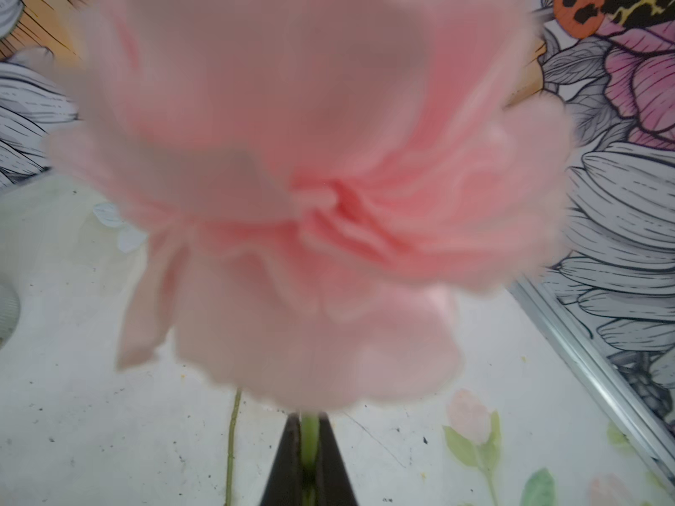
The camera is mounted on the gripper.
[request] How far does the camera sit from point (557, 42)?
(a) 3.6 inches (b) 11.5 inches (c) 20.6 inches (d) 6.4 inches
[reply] b
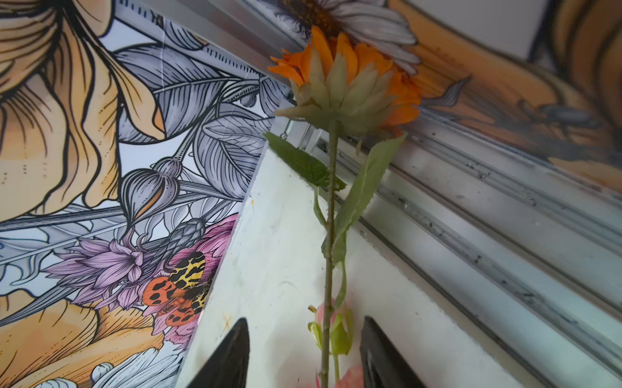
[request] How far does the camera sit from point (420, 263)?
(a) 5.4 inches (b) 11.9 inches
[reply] a
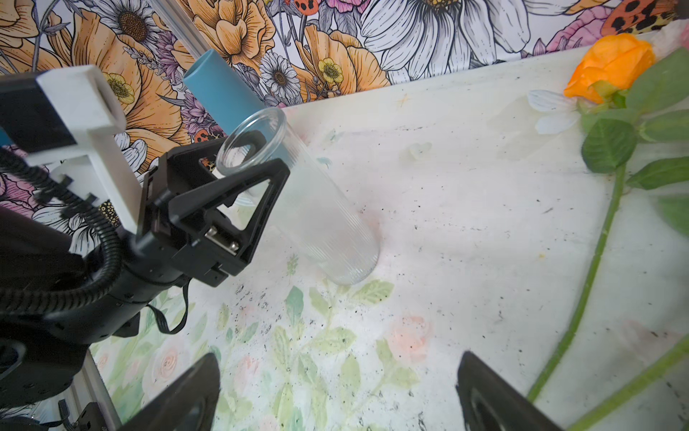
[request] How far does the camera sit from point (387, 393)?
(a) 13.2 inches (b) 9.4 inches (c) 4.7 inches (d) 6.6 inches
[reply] b
